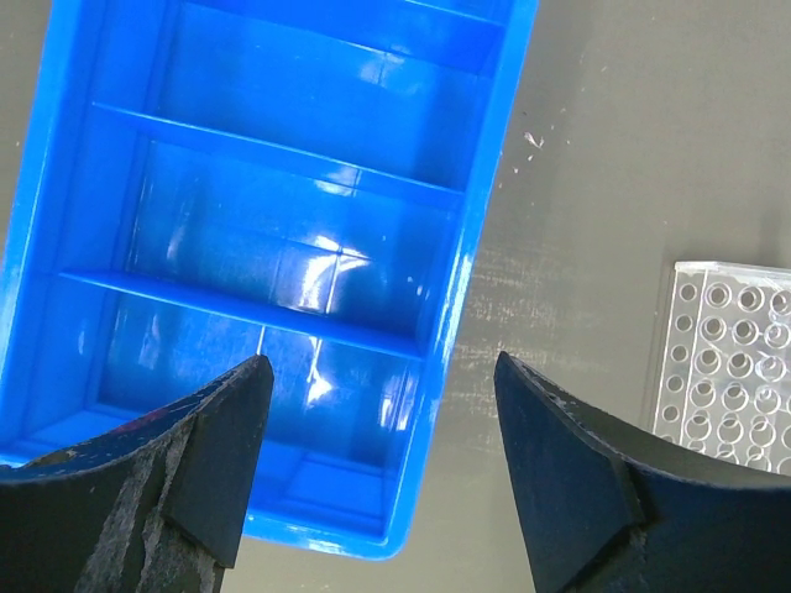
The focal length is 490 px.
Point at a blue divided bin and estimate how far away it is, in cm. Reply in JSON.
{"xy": [284, 247], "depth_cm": 29.1}
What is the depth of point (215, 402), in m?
0.102
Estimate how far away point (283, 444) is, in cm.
29.7
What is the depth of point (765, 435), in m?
0.308
